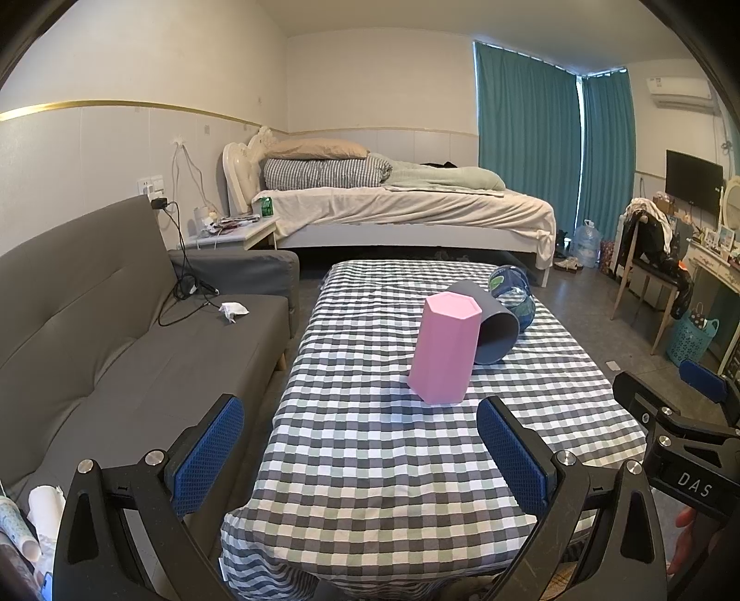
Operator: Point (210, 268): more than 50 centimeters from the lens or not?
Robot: Yes.
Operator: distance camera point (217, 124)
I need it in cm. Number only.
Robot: 128.5
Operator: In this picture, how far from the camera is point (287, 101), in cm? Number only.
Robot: 242.0
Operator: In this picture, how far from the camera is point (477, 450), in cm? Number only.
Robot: 20.9
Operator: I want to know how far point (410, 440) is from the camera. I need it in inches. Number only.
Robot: 8.9
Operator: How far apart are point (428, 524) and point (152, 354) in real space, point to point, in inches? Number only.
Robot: 32.1
